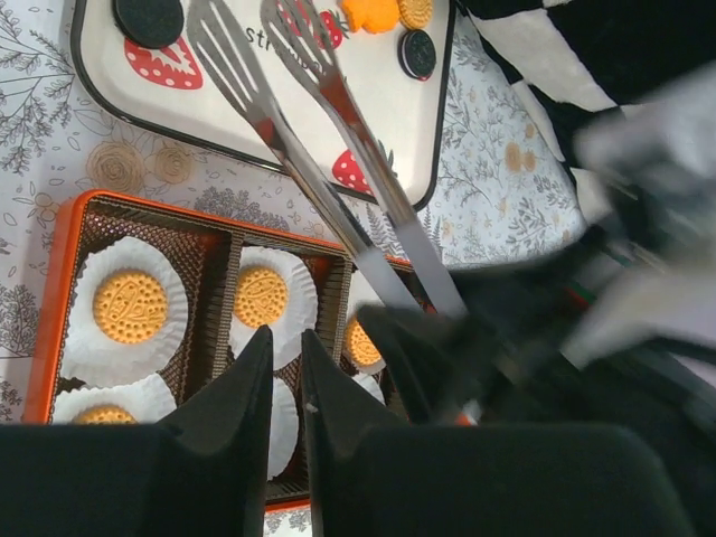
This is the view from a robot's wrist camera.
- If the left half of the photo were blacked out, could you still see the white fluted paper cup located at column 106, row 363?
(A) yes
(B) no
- (B) no
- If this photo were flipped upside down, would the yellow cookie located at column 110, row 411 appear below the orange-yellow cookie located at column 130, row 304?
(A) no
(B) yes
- (A) no
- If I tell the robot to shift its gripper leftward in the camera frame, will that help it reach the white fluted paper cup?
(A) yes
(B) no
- (A) yes
